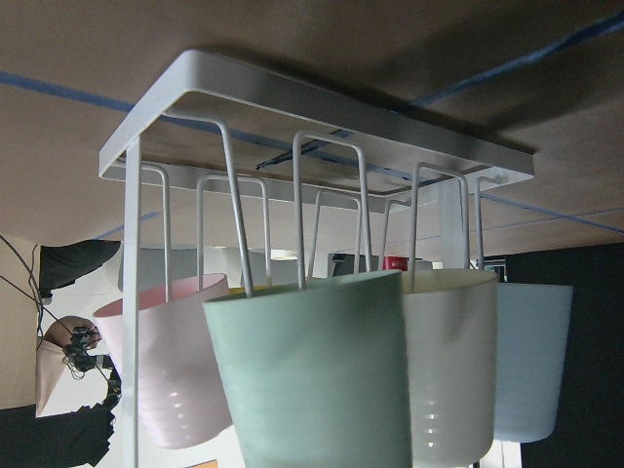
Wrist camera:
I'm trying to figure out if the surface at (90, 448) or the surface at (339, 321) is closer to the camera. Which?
the surface at (339, 321)

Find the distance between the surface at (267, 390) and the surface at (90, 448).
114 centimetres

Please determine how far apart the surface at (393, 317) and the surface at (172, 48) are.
12 centimetres

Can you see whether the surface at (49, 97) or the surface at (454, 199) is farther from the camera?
the surface at (454, 199)

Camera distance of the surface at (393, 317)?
15 centimetres

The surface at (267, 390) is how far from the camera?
14 centimetres

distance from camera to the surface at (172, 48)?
15 centimetres

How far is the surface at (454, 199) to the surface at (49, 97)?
26 centimetres

